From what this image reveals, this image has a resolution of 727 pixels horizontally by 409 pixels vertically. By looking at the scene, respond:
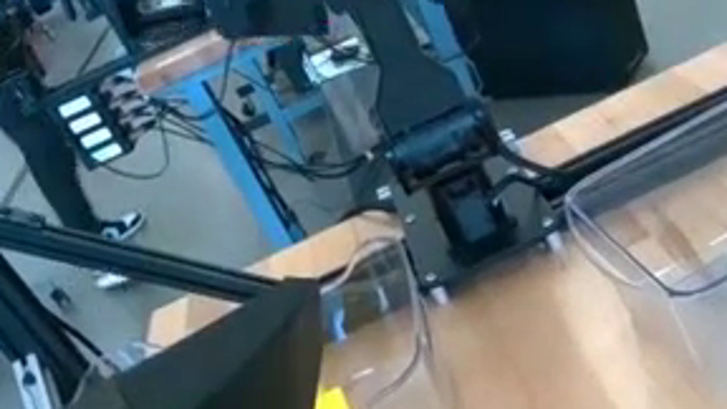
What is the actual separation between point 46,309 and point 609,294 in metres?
0.442

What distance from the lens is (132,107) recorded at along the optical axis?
1937mm

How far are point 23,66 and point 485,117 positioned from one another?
1.502 m

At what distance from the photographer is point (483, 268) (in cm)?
66.7

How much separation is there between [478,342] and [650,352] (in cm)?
13.4

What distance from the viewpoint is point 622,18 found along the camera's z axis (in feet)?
8.283

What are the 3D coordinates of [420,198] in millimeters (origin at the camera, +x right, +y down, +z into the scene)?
(56, -6, 779)

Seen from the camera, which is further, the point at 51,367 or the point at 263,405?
the point at 51,367

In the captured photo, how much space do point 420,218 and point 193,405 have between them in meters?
0.672

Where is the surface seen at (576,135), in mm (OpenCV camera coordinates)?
(211, -69, 785)

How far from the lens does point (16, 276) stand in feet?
2.168

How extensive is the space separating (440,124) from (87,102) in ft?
4.736

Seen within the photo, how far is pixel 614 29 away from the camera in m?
2.472

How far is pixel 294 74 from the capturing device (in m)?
2.811

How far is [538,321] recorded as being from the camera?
1.969 ft

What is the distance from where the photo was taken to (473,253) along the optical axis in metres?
0.675

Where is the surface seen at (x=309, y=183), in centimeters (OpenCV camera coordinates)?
(-14.9, -6.4, 241.4)

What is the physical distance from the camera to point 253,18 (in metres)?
0.344

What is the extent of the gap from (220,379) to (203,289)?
0.604 metres
